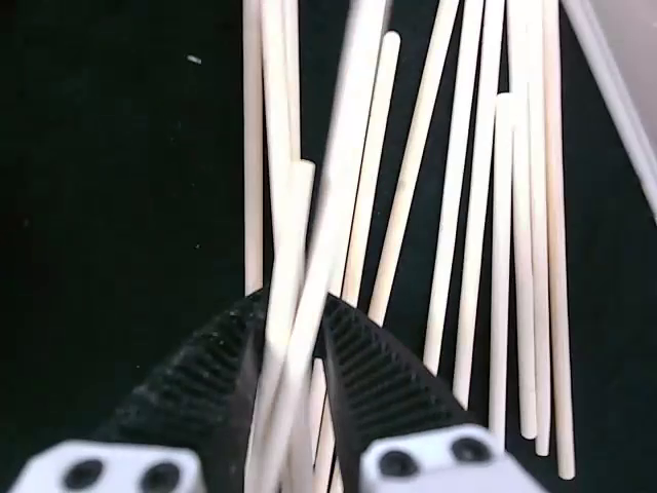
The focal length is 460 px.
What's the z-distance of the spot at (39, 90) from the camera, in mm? ~140 mm
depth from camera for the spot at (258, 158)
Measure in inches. ~5.8 in
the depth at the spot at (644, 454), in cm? ~18.5 cm
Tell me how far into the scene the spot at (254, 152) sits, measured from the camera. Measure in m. ~0.147 m
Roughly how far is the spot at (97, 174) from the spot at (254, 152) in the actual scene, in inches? ~1.9 in
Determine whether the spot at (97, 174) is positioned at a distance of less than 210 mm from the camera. Yes
